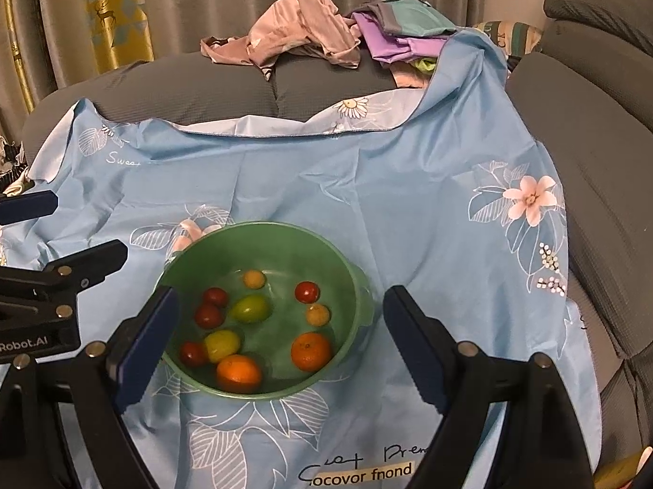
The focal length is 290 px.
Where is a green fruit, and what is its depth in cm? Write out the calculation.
Location: (251, 308)
Edges: (230, 309), (271, 309)
Apparent span = 271 − 230 = 41 px
Physical span ≈ 4.6 cm
Depth = focal length × physical span ÷ apparent span = 290 × 4.6 ÷ 41 = 32.5 cm
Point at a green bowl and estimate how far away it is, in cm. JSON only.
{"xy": [360, 281], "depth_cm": 27.0}
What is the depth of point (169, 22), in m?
0.82
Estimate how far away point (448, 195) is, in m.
0.47
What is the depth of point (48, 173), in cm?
61.1
